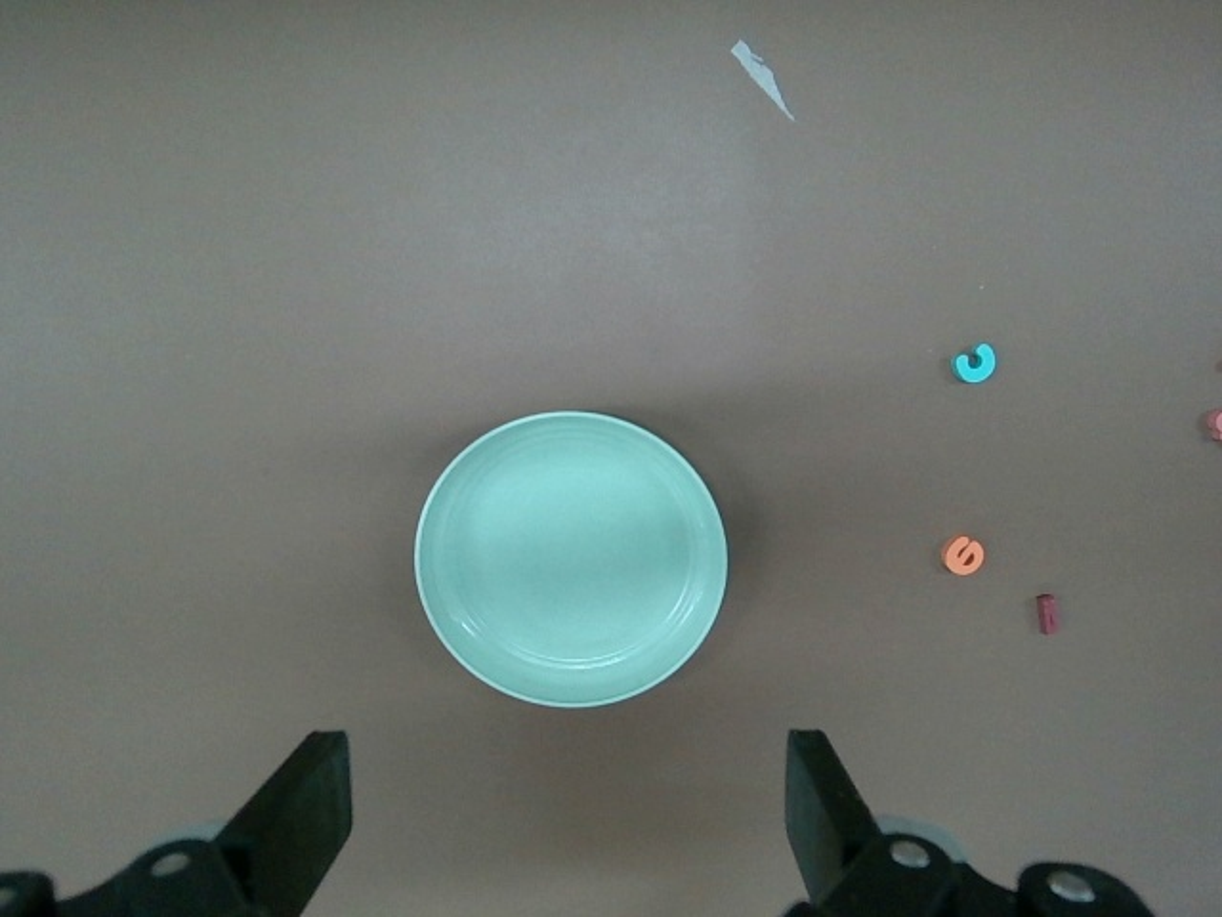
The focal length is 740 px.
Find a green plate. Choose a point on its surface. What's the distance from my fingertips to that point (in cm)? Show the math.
Where the fingertips would meet: pixel (570, 746), depth ≈ 16.4 cm
Green plate: pixel (569, 535), depth ≈ 48.7 cm
Ahead = object depth − fingertip depth = 48.7 − 16.4 = 32.3 cm
Right of the fingertips ≈ -2.0 cm
Down from the fingertips ≈ -1.7 cm
Distance = √(ahead² + right² + down²) = √(32.3² + (-2.0)² + (-1.7)²) = 32.4 cm
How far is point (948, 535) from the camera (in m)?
0.493
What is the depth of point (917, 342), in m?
0.467
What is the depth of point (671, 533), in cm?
48.5
